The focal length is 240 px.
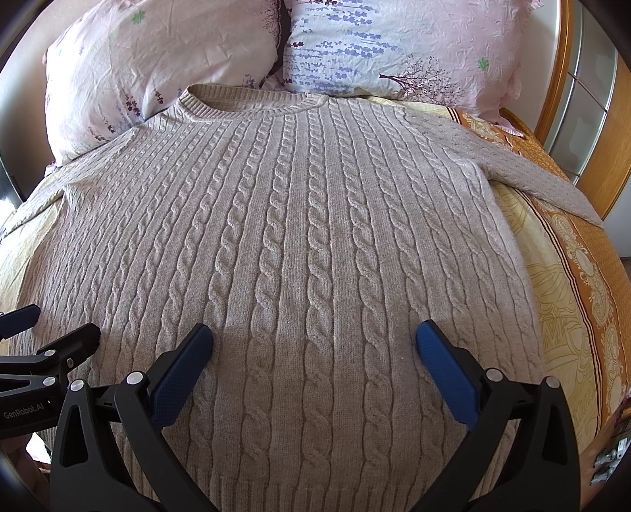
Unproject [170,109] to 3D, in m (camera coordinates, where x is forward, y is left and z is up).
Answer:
(0.265, 0.213, 0.215)

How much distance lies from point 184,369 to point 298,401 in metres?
0.044

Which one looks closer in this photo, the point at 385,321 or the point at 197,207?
the point at 385,321

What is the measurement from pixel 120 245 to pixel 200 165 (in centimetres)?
9.6

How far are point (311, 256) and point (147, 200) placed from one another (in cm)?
13.7

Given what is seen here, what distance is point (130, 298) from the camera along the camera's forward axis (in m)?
0.102

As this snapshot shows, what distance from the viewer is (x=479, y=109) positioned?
289mm

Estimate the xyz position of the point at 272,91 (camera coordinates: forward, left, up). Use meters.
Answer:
(0.316, 0.067, 0.257)

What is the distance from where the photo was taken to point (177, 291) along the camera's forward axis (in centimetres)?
10.7

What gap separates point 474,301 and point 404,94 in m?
0.338

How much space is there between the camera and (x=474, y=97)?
0.270m

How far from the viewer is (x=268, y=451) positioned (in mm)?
68

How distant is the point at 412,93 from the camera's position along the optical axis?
0.293 metres

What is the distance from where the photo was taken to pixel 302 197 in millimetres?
149

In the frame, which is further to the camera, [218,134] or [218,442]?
[218,134]

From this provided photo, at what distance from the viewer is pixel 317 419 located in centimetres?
7.7

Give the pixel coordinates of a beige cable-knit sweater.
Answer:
(299,235)

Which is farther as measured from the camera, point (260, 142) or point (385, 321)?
point (260, 142)
